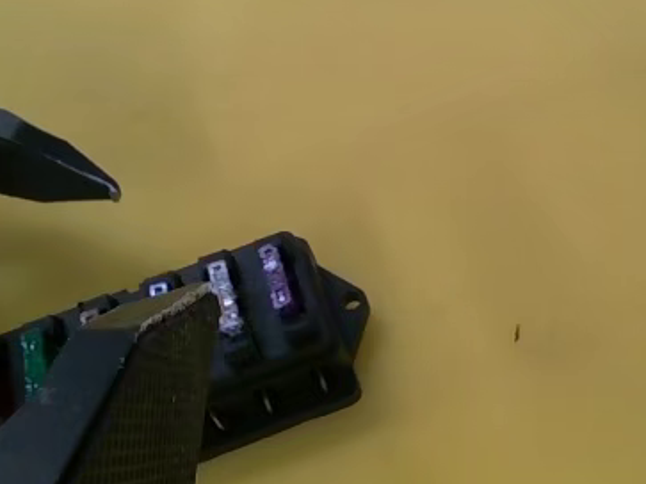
Between the box seen at [296, 337] and pixel [445, 390], what's the distance in cm? Digits only. 4.4
How much distance separates the camera from the box seen at [296, 337] in cm? Digits only. 17.3
Distance of pixel [210, 331] from the lens in cm? Digits only. 10.4
What's the distance from my viewpoint to pixel [376, 411] in cm? Digits only. 18.5
Work out how far pixel [210, 331] is from pixel [282, 415]. Measure in cm. Digits only. 8.3
Find the distance between pixel [547, 376] and the camera. Measure in cm. Digits only. 17.8
What is the depth value of pixel [388, 326] in cm? Digits only. 19.7
